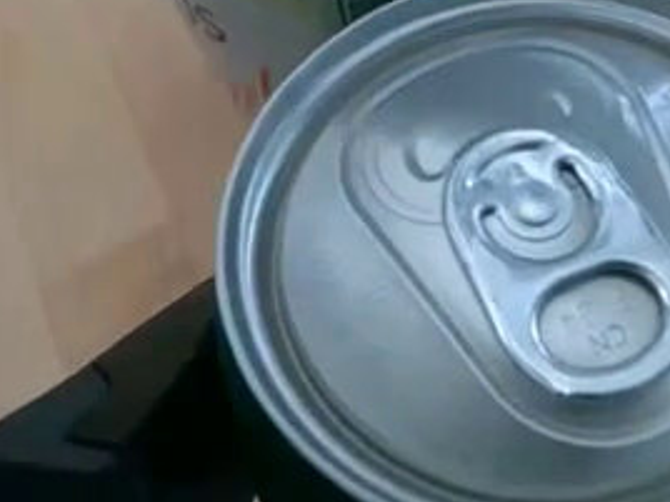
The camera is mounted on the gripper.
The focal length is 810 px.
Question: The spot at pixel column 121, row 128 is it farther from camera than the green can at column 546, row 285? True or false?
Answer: True.

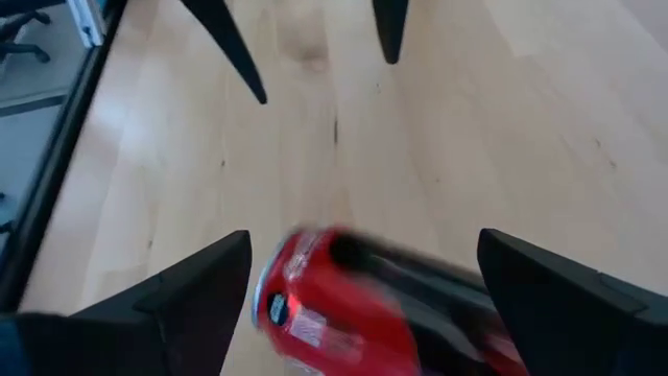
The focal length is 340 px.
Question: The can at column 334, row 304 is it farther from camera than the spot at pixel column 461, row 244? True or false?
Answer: False.

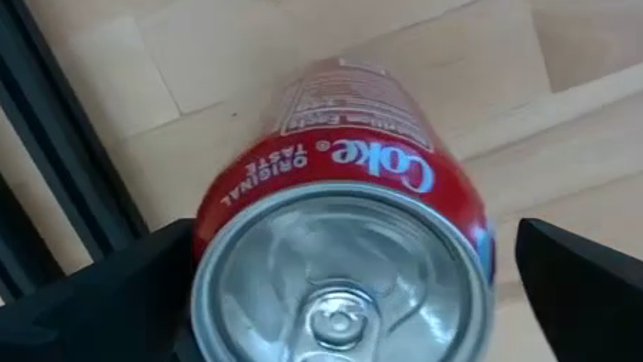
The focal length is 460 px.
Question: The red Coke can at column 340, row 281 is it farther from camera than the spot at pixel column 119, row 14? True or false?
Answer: False.

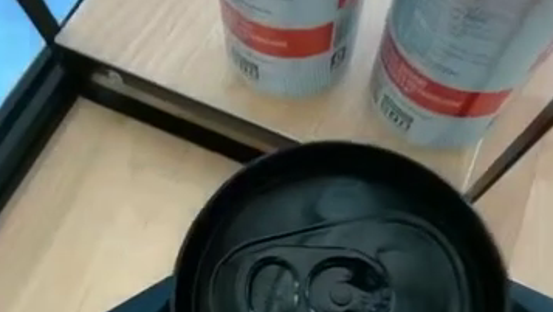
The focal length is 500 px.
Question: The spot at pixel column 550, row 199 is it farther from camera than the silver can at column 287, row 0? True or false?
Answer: True.

